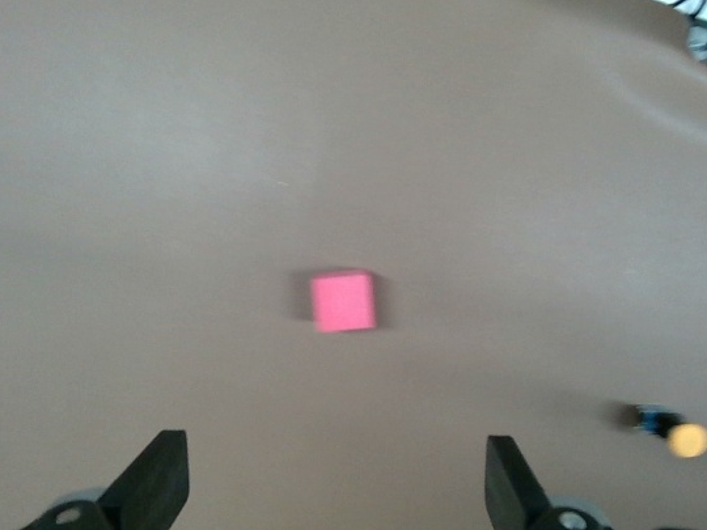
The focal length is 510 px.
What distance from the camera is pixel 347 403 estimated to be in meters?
0.622

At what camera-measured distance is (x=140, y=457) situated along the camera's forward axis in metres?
0.131

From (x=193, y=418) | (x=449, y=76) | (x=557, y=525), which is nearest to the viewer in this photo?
(x=557, y=525)

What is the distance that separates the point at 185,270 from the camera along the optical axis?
0.610m

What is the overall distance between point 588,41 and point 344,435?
552 mm

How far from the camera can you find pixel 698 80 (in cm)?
58.3

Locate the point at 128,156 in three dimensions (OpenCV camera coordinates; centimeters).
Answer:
(-26.2, -12.7, 59.9)

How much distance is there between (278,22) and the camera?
584mm

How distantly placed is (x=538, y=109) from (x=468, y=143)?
92 millimetres

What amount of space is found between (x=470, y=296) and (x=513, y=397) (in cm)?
13.8

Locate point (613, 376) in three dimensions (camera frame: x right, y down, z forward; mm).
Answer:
(323, 138, 616)

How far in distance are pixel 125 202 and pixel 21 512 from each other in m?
0.411

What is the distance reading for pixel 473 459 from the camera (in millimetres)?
626

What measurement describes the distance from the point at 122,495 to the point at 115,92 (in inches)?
22.96

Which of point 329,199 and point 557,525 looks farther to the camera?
point 329,199

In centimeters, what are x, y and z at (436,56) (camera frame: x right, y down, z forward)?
(9.6, -24.1, 58.5)

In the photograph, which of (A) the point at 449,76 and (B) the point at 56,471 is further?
(B) the point at 56,471

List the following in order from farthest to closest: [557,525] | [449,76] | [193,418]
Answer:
[193,418], [449,76], [557,525]

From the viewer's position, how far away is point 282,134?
59.5cm

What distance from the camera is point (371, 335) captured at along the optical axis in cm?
61.4

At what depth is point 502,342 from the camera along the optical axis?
61.3 cm

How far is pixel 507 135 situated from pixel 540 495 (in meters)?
0.538

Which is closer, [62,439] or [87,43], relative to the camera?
[87,43]
